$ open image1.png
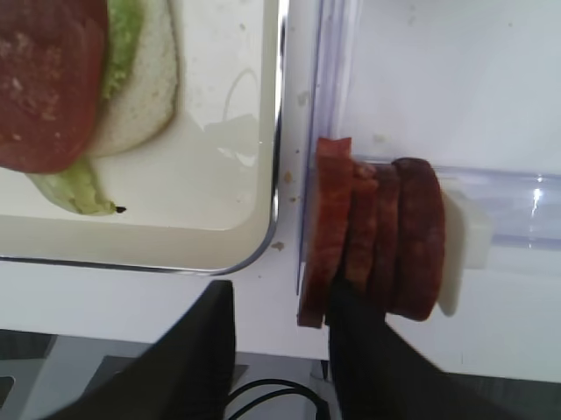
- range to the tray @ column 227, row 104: 0.18 metres.
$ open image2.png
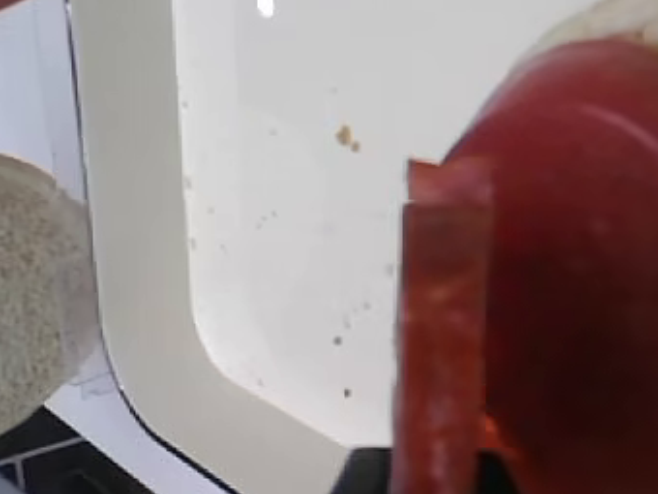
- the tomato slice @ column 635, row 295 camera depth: 0.13 metres.
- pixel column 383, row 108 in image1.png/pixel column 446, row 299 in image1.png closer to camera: Pixel column 446, row 299 in image1.png.
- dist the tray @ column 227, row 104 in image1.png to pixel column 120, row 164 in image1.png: 0.06 metres.
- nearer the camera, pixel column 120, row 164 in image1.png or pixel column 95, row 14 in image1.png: Pixel column 95, row 14 in image1.png.
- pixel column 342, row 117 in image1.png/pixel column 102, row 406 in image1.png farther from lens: Pixel column 342, row 117 in image1.png.
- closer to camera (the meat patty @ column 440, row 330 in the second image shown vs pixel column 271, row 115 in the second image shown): The meat patty @ column 440, row 330 in the second image shown.
